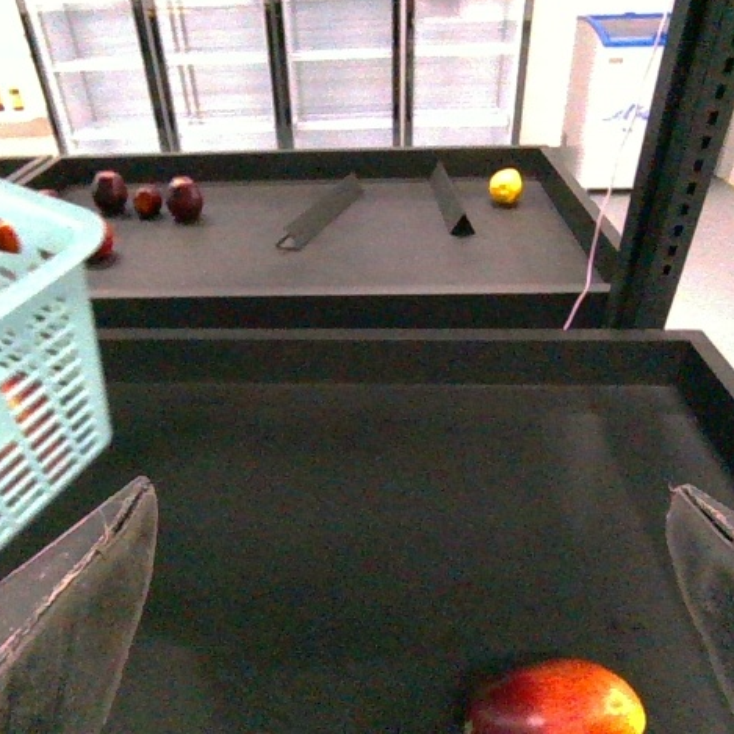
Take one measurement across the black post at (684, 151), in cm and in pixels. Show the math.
Real size: about 7.8 cm
Edges: (645, 139), (715, 162)
Apparent size = sqrt((715 - 645)^2 + (162 - 139)^2) = 74 px
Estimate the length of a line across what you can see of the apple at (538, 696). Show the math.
Real size: about 10.8 cm
Edges: (474, 696), (637, 696)
Apparent size = 637 - 474 = 163 px
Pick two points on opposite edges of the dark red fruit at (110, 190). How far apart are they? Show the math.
Real size: about 9.1 cm
Edges: (110, 171), (110, 215)
Apparent size = 215 - 171 = 44 px
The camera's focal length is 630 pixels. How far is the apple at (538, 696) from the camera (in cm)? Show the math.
Depth = focal length * real size / apparent size = 630 * 10.8 / 163 = 41.7 cm
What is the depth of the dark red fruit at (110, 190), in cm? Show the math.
Depth = focal length * real size / apparent size = 630 * 9.1 / 44 = 130.3 cm
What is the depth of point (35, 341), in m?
0.380
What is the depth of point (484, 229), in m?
1.246
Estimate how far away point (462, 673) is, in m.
0.476
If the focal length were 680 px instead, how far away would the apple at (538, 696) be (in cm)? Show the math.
Depth = focal length * real size / apparent size = 680 * 10.8 / 163 = 45.1 cm
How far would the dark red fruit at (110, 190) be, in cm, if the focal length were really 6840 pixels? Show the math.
Depth = focal length * real size / apparent size = 6840 * 9.1 / 44 = 1414.6 cm
